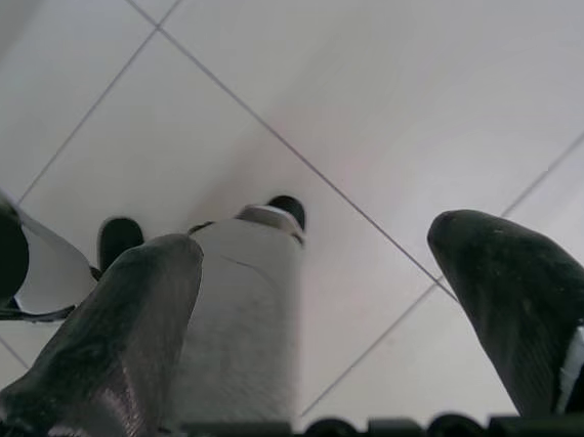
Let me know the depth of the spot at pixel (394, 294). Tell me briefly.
In camera coordinates, the spot at pixel (394, 294) has a depth of 591 millimeters.
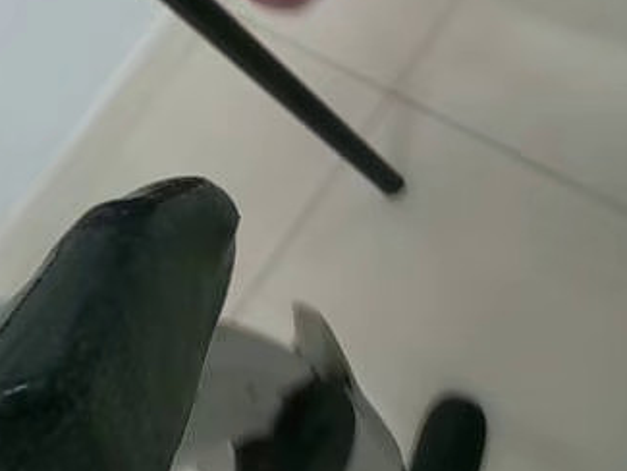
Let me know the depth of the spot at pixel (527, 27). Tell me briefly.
In camera coordinates, the spot at pixel (527, 27) has a depth of 879 millimeters.
